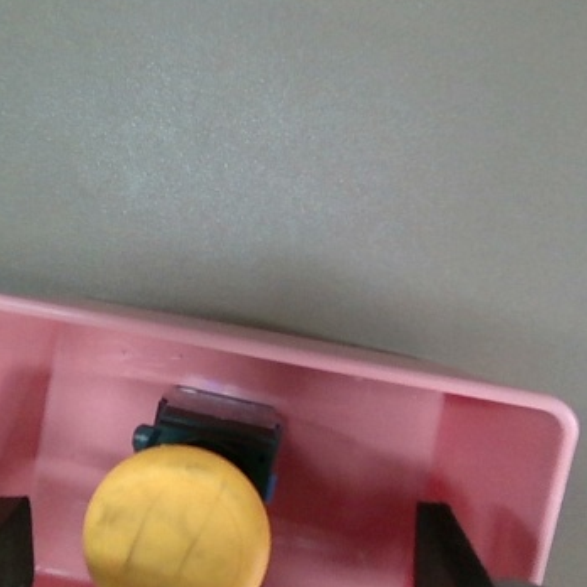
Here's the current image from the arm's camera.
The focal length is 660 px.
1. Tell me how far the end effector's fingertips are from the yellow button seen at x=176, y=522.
Straight-line range from the fingertips to the yellow button seen at x=176, y=522: 0.036 meters.
